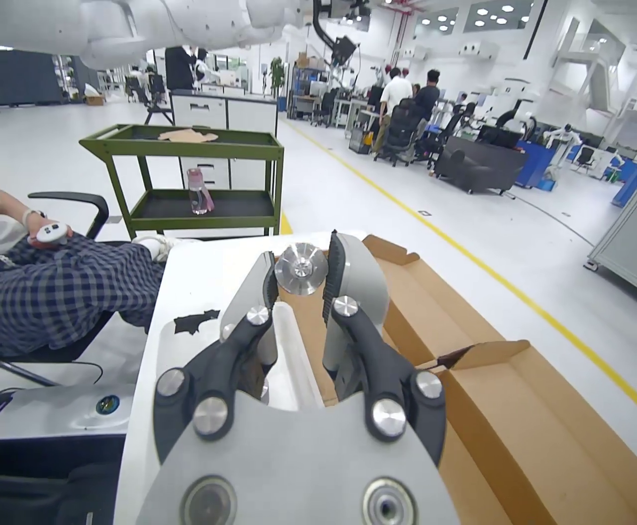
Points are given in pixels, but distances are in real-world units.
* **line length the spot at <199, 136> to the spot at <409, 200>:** 2.265m
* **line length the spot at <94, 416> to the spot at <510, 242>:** 2.834m
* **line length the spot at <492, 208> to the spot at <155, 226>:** 3.339m
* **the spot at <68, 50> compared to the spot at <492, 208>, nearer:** the spot at <68, 50>
